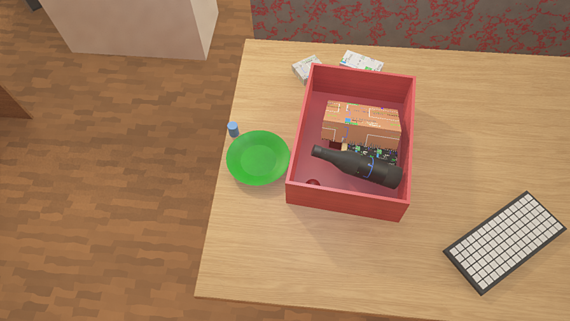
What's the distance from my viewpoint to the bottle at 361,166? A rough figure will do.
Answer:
1004 millimetres.
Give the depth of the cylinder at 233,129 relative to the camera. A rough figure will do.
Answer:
About 1168 millimetres.
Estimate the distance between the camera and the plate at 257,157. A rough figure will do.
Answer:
Estimated at 1164 millimetres.
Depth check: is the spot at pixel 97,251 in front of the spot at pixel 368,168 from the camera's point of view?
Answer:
no
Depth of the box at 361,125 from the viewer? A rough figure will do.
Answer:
1060 millimetres, roughly.
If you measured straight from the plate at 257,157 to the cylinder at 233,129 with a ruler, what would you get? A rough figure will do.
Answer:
roughly 108 millimetres
